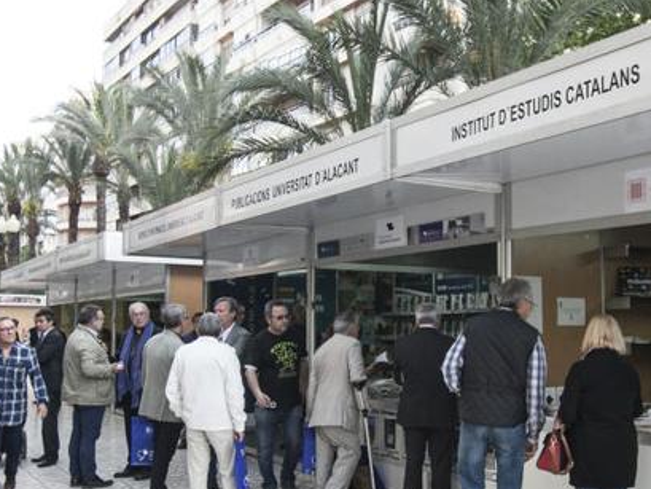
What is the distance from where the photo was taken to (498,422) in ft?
17.2

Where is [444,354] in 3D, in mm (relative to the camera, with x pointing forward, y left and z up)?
(6541, -887, -814)

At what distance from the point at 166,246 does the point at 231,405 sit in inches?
210

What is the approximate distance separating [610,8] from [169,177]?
13.5 metres

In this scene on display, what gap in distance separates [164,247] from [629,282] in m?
6.34

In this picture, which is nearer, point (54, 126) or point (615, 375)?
point (615, 375)

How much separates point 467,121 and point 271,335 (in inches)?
124

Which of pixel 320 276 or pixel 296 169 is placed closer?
pixel 296 169

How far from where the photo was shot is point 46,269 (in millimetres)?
19364

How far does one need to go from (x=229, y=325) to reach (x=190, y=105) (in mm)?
14685

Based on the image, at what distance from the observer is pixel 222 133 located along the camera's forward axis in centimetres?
1634

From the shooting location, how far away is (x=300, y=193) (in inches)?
299

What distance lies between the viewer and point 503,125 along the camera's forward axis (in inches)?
203

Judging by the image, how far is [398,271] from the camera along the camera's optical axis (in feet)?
29.6

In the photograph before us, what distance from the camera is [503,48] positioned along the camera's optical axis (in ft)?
40.0

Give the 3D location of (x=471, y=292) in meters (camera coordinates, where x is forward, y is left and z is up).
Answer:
(8.32, -1.38, -0.45)

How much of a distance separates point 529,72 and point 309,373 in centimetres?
373

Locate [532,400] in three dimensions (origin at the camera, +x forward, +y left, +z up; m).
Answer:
(5.26, -1.25, -0.94)

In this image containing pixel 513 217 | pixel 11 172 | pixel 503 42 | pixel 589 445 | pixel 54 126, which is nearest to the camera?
pixel 589 445

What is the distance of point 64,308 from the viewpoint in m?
22.8

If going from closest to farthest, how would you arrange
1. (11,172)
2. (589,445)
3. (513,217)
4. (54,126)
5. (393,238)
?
(589,445) < (513,217) < (393,238) < (54,126) < (11,172)

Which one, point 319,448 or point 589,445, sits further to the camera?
point 319,448

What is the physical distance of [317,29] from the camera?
48.7ft
